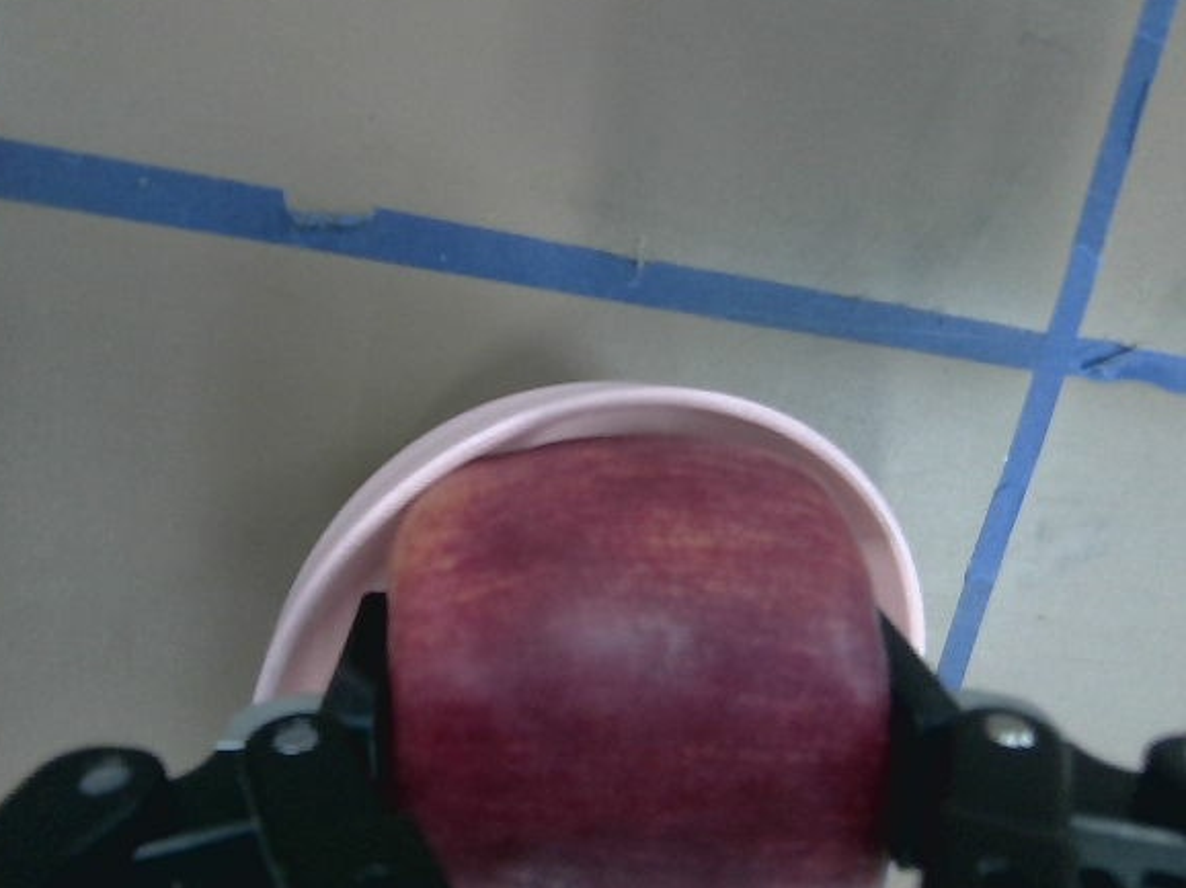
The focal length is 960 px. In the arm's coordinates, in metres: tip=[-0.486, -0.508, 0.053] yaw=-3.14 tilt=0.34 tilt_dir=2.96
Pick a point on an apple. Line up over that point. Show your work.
Apple: at (637, 653)
Going straight down, the gripper lands at: (615, 641)
Offset right in the picture: about -0.010 m (measured parallel to the ground, though from here the point appears right of the landing spot)
Offset up in the picture: about 0.018 m
Picture right, in the arm's axes = (cos(yaw), sin(yaw)) = (cos(-3.14), sin(-3.14)) = (-1.000, -0.002)
Picture up, in the arm's axes = (-sin(yaw), cos(yaw)) = (0.002, -1.000)
Move = offset right * picture right + offset up * picture up = -0.010 * (-1.000, -0.002) + 0.018 * (0.002, -1.000) = (0.010, -0.018) m
New position = tip + move = (-0.486, -0.508) + (0.010, -0.018) = (-0.476, -0.526) m
Distance to move = sqrt(0.010^2 + (-0.018)^2) = 0.021 m
Already lined up (within 0.02 m)? 0.021 >= 0.02, so no
